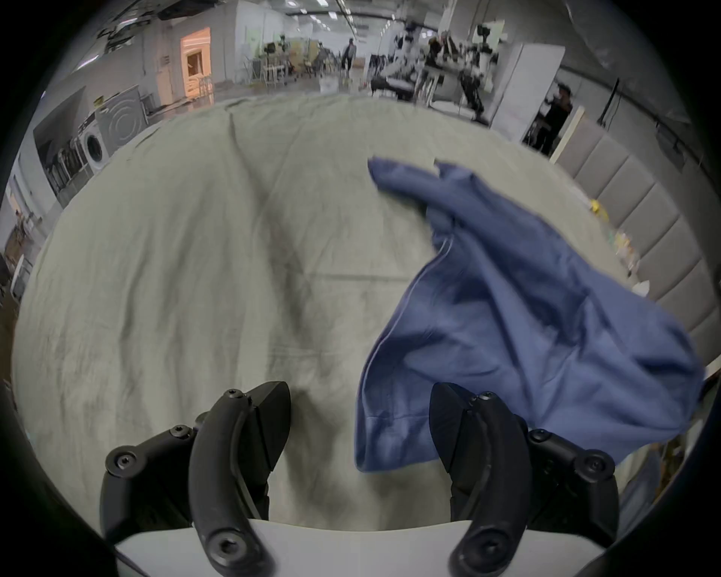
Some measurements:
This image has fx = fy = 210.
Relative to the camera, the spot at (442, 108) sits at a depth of 1652 millimeters.
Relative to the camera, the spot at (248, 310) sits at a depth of 123 millimeters.
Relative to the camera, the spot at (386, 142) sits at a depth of 286 millimeters.
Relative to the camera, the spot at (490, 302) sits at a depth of 163 millimeters.
